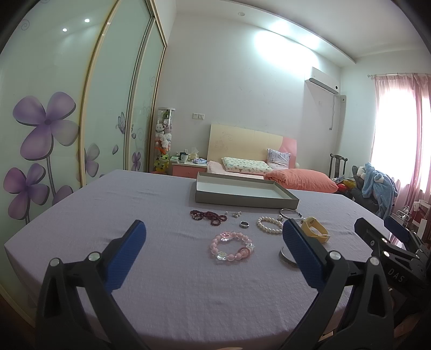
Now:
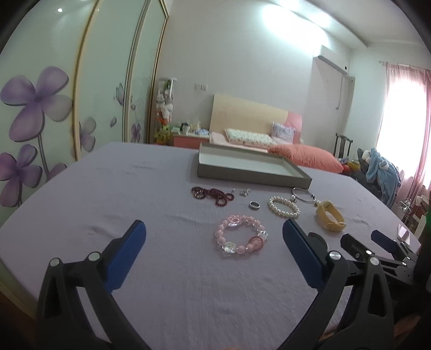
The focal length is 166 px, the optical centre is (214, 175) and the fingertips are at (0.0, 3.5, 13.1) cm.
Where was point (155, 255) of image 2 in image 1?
[160, 261]
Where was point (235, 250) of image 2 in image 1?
[226, 258]
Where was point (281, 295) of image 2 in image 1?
[265, 293]
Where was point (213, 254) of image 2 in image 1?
[208, 261]
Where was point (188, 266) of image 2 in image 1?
[188, 270]
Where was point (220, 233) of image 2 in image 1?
[214, 245]
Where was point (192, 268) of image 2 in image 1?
[191, 271]
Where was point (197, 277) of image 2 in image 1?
[195, 278]
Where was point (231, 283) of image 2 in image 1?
[223, 282]
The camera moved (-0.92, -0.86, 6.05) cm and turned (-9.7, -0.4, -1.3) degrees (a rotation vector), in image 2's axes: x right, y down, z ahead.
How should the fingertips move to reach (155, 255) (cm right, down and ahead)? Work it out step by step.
In image 1: (160, 261)
Lens distortion: too large to triangulate
Depth: about 18.2 cm
Right of the camera: about -7.4 cm
Down from the camera: about 10.1 cm
From the fingertips = (right, down, depth) - fingertips = (-7.4, 10.1, 18.2) - (0.0, 3.5, 13.1) = (-7.4, 6.6, 5.1) cm
If I closed now, would that point be between the fingertips? no
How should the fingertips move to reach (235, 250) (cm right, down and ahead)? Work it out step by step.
In image 1: (226, 258)
Lens distortion: too large to triangulate
Depth: about 20.8 cm
Right of the camera: about 2.9 cm
Down from the camera: about 10.1 cm
From the fingertips = (right, down, depth) - fingertips = (2.9, 10.1, 20.8) - (0.0, 3.5, 13.1) = (2.9, 6.6, 7.7) cm
If I closed now, would that point be between the fingertips? no
